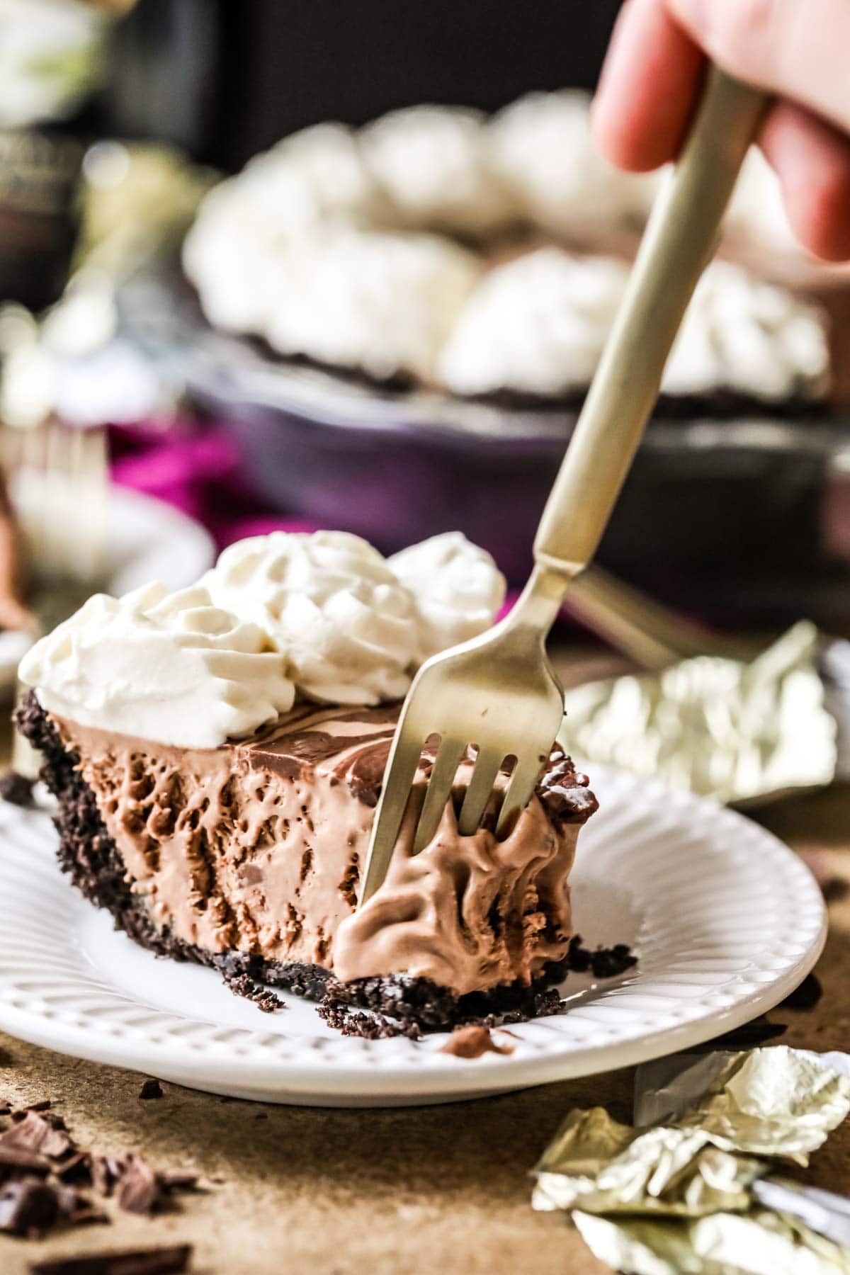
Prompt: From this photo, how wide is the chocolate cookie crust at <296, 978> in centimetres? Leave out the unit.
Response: 9.1

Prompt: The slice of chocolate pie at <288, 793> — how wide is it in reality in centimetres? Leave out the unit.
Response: 8.7

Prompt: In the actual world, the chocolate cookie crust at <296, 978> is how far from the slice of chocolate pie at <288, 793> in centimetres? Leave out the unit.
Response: 3.2

